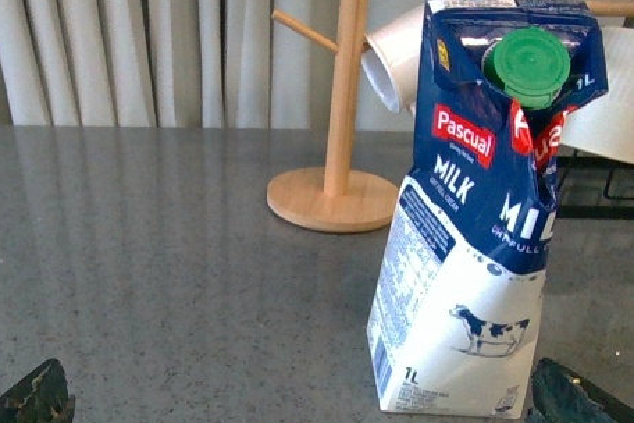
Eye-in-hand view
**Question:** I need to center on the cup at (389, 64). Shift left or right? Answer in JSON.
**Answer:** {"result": "right"}

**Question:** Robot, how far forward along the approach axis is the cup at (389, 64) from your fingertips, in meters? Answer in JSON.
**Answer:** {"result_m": 0.366}

